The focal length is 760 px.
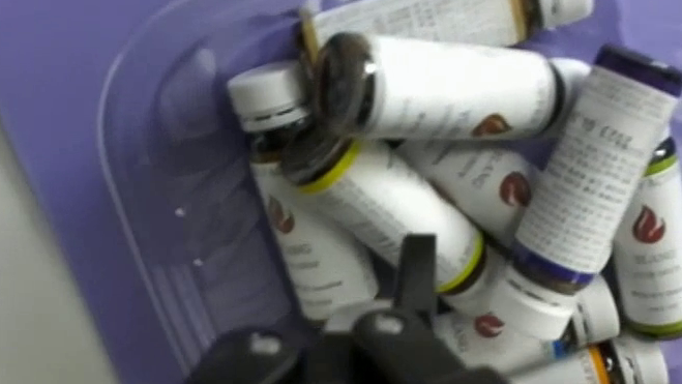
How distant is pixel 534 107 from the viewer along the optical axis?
0.192m

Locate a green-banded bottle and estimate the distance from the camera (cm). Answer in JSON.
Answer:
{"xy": [659, 262], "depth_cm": 21.8}

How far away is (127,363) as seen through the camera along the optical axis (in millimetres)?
260

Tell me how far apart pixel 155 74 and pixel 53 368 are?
0.345 ft

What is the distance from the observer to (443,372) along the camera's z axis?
0.339ft

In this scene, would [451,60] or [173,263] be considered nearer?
[451,60]

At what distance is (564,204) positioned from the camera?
0.190 metres

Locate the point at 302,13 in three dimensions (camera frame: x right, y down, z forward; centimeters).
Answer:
(-1.0, -4.7, 20.4)

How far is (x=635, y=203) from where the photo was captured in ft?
0.693

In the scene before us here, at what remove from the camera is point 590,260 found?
193 mm

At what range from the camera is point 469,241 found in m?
0.213

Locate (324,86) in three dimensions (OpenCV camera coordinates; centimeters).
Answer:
(-0.4, -2.6, 18.9)

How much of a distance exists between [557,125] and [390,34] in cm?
5.0

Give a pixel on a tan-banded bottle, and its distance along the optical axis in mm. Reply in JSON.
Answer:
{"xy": [439, 9], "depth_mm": 193}

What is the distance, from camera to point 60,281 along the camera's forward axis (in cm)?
25.1

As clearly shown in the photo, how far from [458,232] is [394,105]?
4.8 cm

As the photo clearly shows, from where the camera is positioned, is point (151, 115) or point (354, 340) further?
point (151, 115)

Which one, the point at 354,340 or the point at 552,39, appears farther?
the point at 552,39

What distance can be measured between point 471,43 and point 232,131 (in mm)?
78
